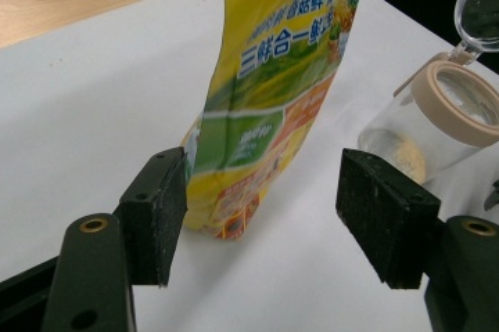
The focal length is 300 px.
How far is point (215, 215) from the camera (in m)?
0.169
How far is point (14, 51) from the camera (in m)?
0.251
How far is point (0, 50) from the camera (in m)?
0.248
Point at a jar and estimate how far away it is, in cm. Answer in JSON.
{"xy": [448, 116], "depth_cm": 22.1}
